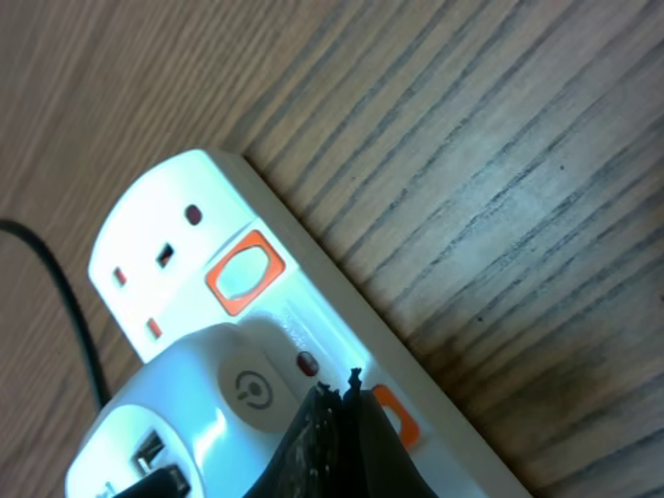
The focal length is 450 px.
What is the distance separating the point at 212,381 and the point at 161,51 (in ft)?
0.431

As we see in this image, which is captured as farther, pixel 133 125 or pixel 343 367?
pixel 133 125

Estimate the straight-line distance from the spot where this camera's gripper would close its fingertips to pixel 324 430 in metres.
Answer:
0.023

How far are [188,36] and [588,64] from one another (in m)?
0.131

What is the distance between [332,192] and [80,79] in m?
0.136

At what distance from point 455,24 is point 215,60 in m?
0.084

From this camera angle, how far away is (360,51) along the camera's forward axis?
5.06 inches

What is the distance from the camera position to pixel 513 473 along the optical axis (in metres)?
0.115

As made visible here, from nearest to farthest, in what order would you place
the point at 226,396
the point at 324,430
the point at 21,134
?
the point at 324,430 < the point at 226,396 < the point at 21,134

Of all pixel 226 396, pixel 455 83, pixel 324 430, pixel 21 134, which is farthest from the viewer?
pixel 21 134

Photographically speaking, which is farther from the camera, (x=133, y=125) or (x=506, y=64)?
(x=133, y=125)

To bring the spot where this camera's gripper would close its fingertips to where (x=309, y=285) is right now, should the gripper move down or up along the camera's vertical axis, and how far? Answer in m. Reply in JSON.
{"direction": "up", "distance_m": 0.025}

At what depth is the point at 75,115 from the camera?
200mm

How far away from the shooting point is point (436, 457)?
107 mm

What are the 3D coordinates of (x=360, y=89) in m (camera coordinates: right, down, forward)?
(0.008, -0.046, 0.129)

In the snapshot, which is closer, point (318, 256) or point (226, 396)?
point (226, 396)

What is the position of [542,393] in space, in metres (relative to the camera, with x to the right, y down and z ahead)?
(0.053, 0.036, 0.110)

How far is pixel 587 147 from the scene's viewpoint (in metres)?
0.101

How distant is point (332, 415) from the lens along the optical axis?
79mm

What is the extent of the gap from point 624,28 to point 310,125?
8.4 cm

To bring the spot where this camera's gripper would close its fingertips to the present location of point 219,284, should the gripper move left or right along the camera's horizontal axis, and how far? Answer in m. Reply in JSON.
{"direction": "left", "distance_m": 0.035}

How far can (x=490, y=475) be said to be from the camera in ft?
0.354

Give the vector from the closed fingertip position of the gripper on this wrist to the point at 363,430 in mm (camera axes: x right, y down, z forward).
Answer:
(1, -5, -22)

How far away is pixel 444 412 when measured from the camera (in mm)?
115

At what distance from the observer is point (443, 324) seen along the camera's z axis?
4.80 inches

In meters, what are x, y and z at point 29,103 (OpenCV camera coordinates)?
(-0.144, -0.070, 0.218)

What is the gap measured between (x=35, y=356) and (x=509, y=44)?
25.5 cm
